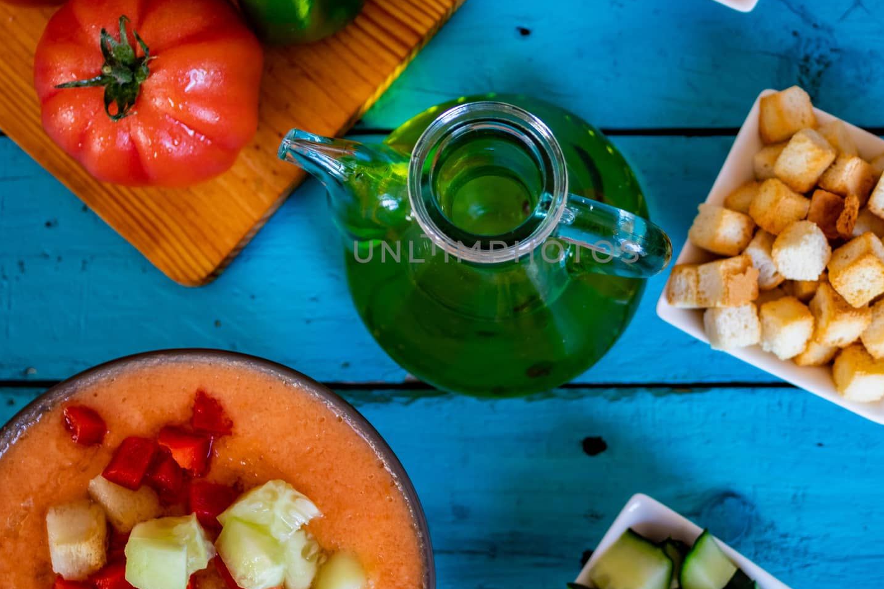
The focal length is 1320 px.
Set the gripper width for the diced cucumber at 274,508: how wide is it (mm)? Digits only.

18

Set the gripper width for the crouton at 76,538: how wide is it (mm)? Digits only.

18

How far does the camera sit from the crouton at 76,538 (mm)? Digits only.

402

